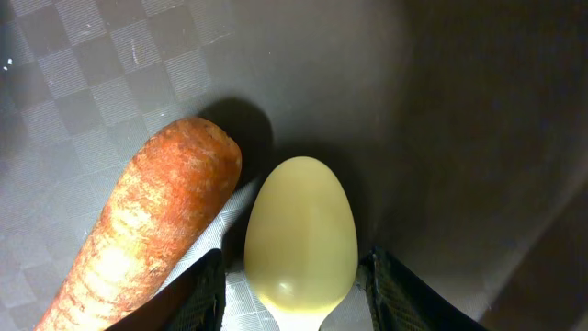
1. If the image is split into two equal columns numbered 0 and 1 from the left, which holds the carrot, column 1 or column 0?
column 0
2. In a right-to-left scan of the image, is the carrot met before or after the midpoint?
after
